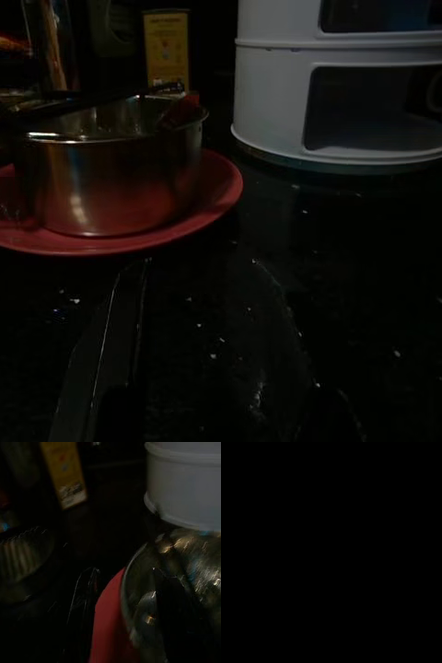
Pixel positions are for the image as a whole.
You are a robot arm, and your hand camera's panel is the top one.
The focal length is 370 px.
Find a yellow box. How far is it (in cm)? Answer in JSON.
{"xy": [165, 48], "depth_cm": 57.9}
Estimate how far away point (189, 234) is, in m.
0.229
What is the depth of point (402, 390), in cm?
14.7
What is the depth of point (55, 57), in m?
0.544
